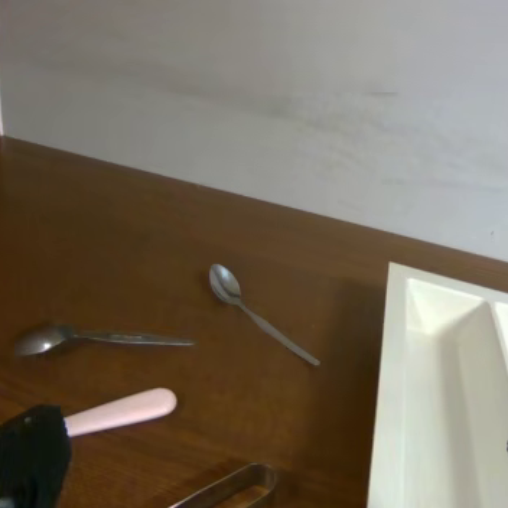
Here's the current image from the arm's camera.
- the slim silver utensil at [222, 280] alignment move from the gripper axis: 6.6 centimetres left, then 13.9 centimetres down
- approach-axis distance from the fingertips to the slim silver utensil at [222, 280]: 31.9 centimetres
